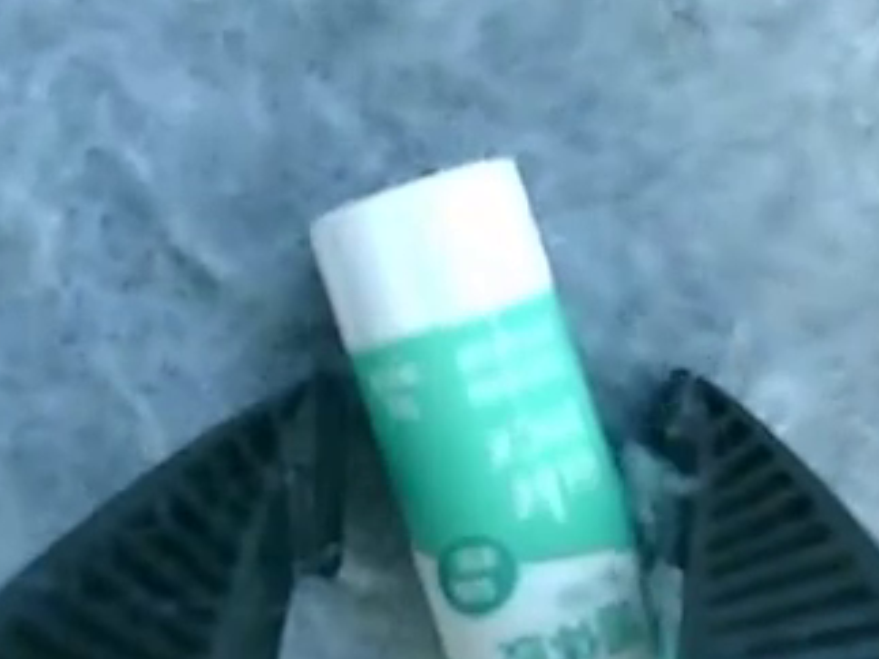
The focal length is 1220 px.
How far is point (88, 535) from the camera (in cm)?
10.0
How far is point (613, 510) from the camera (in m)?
0.11
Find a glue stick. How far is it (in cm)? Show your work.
Pixel: (493, 483)
Endpoints: (411, 547), (623, 478)
Span in pixels = √((623 − 411)² + (547 − 478)²) = 223 px
Actual span ≈ 2.1 cm
Distance = focal length × actual span ÷ span in pixels = 1220 × 2.1 ÷ 223 = 11.5 cm
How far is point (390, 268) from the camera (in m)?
0.11
